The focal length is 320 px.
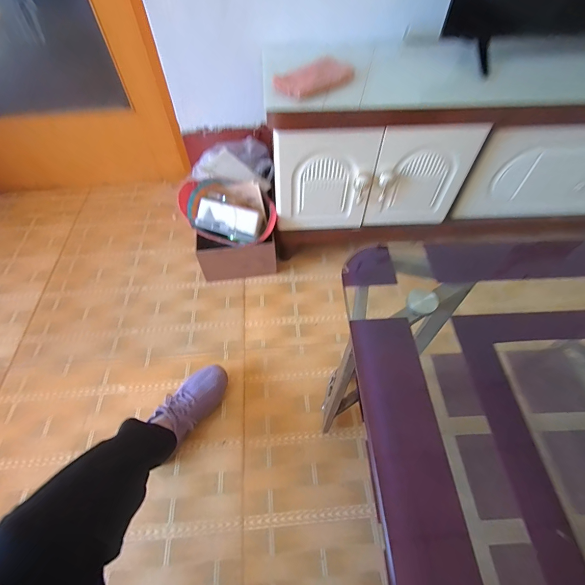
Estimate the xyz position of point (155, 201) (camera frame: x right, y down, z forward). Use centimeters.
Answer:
(-54.0, -35.9, 128.1)

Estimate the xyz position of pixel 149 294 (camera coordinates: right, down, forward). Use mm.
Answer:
(-439, 7, 994)

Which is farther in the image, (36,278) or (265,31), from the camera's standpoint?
(36,278)

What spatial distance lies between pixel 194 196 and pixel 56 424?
0.668m

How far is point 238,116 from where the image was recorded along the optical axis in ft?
3.297

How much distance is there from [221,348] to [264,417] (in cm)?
21.6

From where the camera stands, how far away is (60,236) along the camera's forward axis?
3.823 ft

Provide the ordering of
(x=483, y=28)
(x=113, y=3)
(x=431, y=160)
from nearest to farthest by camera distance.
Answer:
(x=431, y=160)
(x=483, y=28)
(x=113, y=3)

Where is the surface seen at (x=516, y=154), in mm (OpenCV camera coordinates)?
(563, -347, 815)

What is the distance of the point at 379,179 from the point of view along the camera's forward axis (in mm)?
798

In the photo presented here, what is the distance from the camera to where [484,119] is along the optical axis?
0.713 metres

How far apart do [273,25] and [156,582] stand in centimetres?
127.8

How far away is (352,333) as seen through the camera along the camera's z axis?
0.390 meters

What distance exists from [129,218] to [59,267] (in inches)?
11.47

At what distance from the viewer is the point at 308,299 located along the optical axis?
0.973 metres

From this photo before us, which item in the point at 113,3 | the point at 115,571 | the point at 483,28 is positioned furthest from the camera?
the point at 113,3

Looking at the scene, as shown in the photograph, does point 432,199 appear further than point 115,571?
Yes

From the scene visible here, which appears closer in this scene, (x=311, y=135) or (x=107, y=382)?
(x=311, y=135)

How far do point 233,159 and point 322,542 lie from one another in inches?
39.22

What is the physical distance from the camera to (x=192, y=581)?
0.612 meters

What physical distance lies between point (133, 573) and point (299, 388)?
0.473 metres

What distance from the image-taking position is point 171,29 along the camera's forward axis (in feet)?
2.627

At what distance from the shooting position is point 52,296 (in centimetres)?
100.3
